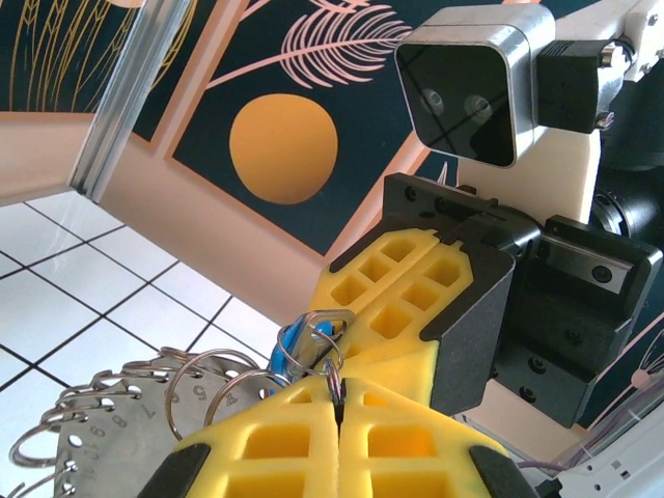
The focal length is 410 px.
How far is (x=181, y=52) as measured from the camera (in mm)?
634

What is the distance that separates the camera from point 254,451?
0.07 metres

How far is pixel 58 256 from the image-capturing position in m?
0.50

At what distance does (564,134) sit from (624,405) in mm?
805

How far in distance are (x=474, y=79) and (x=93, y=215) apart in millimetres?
636

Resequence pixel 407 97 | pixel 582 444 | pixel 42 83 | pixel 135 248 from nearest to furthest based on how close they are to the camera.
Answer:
1. pixel 407 97
2. pixel 42 83
3. pixel 135 248
4. pixel 582 444

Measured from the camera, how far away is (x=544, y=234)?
0.14m

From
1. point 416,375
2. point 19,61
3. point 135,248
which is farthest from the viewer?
point 135,248

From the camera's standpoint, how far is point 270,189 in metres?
0.69

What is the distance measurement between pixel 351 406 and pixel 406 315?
0.163 ft

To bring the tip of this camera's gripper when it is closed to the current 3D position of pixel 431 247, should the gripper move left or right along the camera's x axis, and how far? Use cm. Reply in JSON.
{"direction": "right", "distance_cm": 3.3}

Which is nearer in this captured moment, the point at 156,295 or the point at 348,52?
the point at 156,295

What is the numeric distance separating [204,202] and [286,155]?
0.17 metres

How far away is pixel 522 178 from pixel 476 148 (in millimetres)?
26

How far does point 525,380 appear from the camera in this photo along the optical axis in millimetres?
153

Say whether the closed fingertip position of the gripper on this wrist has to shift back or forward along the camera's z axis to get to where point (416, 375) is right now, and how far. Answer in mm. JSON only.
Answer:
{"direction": "forward", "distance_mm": 21}

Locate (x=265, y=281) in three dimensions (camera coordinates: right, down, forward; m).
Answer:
(-0.116, 0.054, 0.737)

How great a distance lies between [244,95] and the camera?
2.121 ft

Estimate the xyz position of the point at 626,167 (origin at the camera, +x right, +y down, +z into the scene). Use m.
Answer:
(0.129, -0.036, 0.176)

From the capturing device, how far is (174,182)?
701mm

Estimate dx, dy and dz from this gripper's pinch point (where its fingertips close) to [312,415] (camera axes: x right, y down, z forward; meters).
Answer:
(-0.004, -0.005, -0.020)

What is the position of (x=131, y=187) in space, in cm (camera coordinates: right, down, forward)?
(-34.6, -11.1, 71.0)

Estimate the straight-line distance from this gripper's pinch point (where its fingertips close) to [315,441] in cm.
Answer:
2.9

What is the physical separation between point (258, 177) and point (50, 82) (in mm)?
306

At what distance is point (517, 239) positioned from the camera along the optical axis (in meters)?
0.13

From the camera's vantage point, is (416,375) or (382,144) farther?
(382,144)

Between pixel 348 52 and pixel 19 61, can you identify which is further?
pixel 348 52
